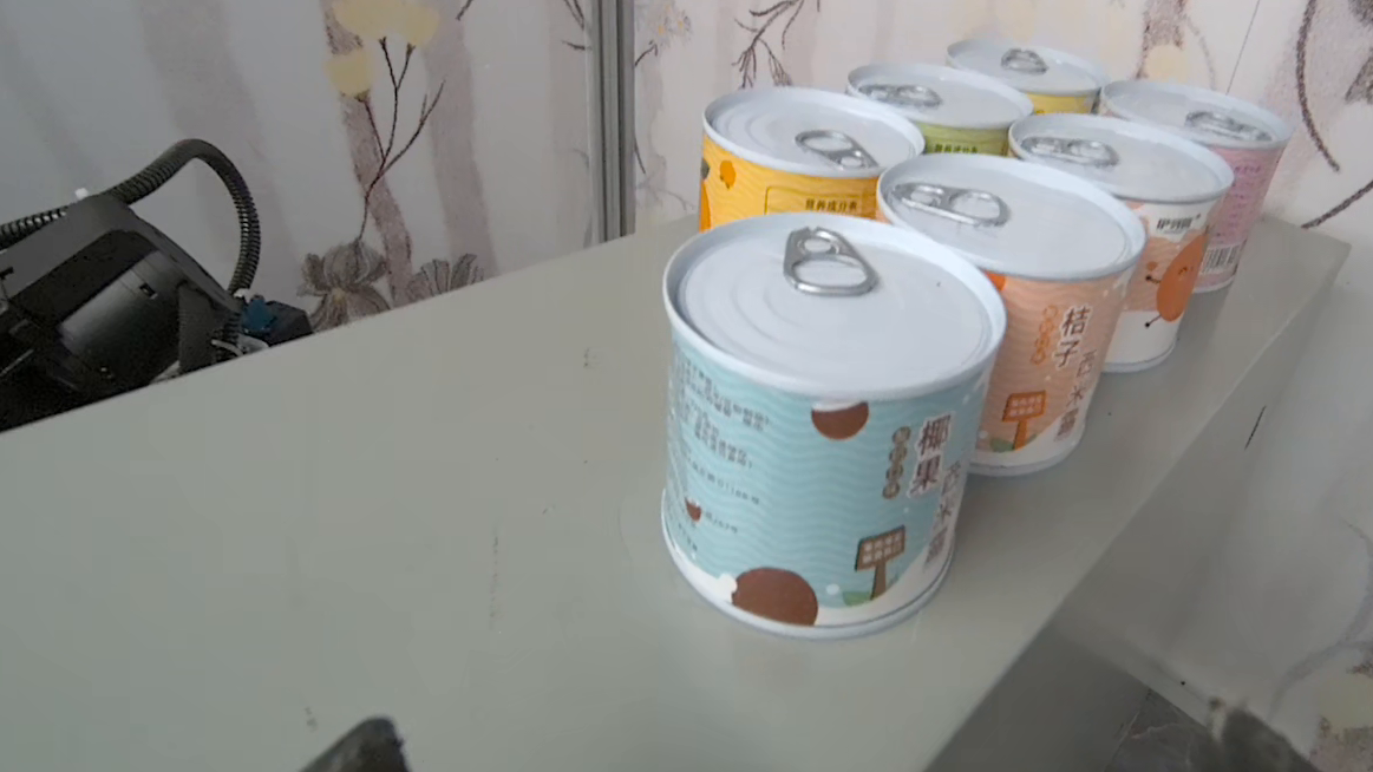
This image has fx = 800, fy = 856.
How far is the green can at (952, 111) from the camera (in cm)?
30.4
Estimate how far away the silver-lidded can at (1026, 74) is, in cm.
36.9
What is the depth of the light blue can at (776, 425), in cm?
16.6
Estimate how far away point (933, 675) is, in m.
0.171
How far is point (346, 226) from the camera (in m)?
0.754
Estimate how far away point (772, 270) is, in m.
0.186
